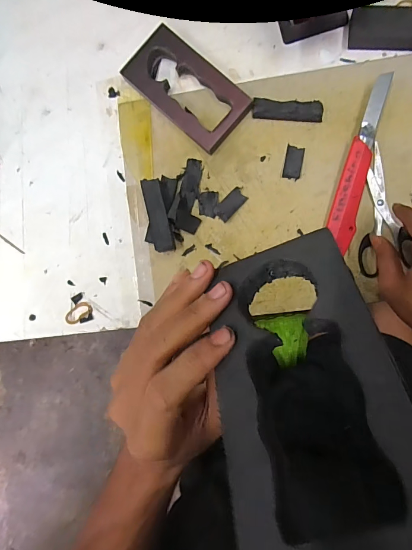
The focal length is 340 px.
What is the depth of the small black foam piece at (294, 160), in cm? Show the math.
Edges: (295, 146), (290, 179)
True span ≈ 4.0 cm
Span in the image = √((295 − 290)² + (179 − 146)²) = 33 px
Distance = focal length × true span ÷ span in the image = 340 × 4.0 ÷ 33 = 41.2 cm
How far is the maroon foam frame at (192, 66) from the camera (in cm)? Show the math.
Edges: (139, 48), (234, 129)
True span ≈ 14.8 cm
Span in the image = √((234 − 139)² + (129 − 48)²) = 125 px
Distance = focal length × true span ÷ span in the image = 340 × 14.8 ÷ 125 = 40.3 cm
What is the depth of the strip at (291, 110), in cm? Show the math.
Edges: (251, 108), (323, 112)
True span ≈ 8.5 cm
Span in the image = √((323 − 251)² + (112 − 108)²) = 72 px
Distance = focal length × true span ÷ span in the image = 340 × 8.5 ÷ 72 = 40.1 cm
